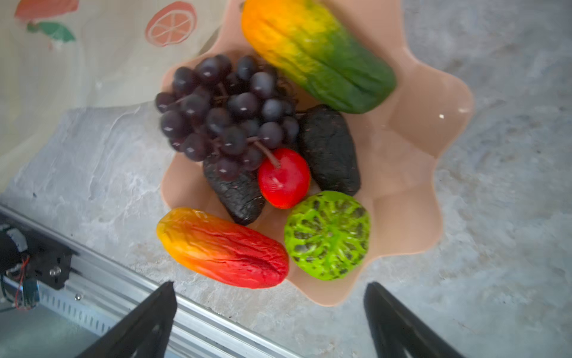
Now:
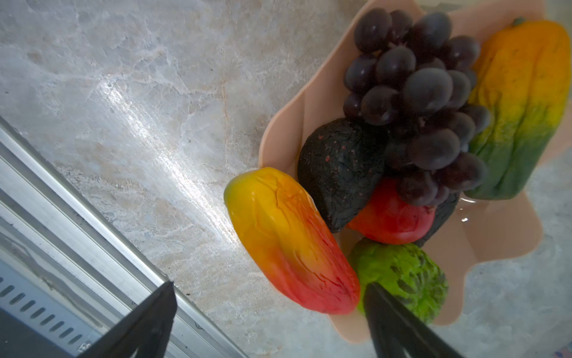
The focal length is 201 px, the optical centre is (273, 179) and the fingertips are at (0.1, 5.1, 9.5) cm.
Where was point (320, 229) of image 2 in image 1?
[208, 229]
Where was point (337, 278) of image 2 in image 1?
[239, 255]
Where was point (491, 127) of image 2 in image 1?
[294, 68]
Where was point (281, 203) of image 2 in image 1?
[168, 228]
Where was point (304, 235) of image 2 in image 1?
[184, 240]
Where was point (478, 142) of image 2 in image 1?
[301, 82]
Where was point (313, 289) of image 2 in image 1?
[229, 271]
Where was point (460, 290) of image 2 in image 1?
[432, 192]
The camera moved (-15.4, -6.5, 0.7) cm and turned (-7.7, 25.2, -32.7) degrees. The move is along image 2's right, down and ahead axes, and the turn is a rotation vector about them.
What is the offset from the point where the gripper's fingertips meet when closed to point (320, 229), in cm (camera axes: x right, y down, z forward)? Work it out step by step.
Same point in image 1: (208, 229)
Lens distortion: small
Without the rotation = (208, 229) rotated by (7.7, -25.2, 32.7) degrees = (76, 128)
Shift in x = 76 − 320 = -244 px
Pixels from centre = 76 − 273 = -197 px
Depth = (focal length × move right − pixels from centre × move ahead) / shift = (201 × (-15.4) − (-197) × 0.7) / (-244) = (-3095.4 − (-137.9)) / (-244) = -2957.5 / (-244) = 12.1 cm
Right of the camera = (x − centre x) × depth / focal length = (320 − 273) × 12.1 / 201 = 2.8 cm
Down from the camera = (y − centre y) × depth / focal length = (229 − 179) × 12.1 / 201 = 3.0 cm
Offset = (right, down, depth) − fingertips = (2.8, 3.0, 12.1) − (0.1, 5.1, 9.5) = (2.7, -2.1, 2.6) cm
If I closed now, would that point be between the fingertips? no
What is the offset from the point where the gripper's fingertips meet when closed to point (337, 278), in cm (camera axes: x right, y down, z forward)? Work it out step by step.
Same point in image 1: (239, 255)
Lens distortion: small
Without the rotation = (239, 255) rotated by (7.7, -25.2, 32.7) degrees = (103, 177)
Shift in x = 103 − 337 = -234 px
Pixels from centre = 103 − 273 = -170 px
Depth = (focal length × move right − pixels from centre × move ahead) / shift = (201 × (-15.4) − (-170) × 0.7) / (-234) = (-3095.4 − (-119)) / (-234) = -2976.4 / (-234) = 12.7 cm
Right of the camera ≈ 4.1 cm
Down from the camera ≈ 5.9 cm
Offset = (right, down, depth) − fingertips = (4.1, 5.9, 12.7) − (0.1, 5.1, 9.5) = (4.0, 0.8, 3.2) cm
If I closed now, would that point be between the fingertips? no
